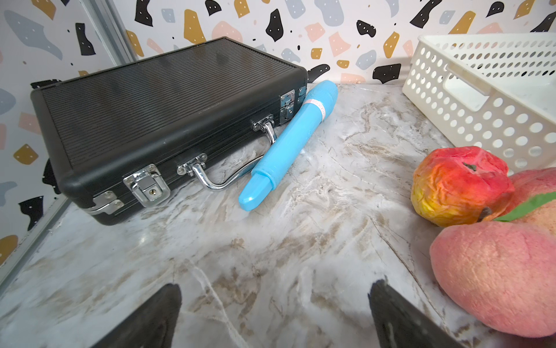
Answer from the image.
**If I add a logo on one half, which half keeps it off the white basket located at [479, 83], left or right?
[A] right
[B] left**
B

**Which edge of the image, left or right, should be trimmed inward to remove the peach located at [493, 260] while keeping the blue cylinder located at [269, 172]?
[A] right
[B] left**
A

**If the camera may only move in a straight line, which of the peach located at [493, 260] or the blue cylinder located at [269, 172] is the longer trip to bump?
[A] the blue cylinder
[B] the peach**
A

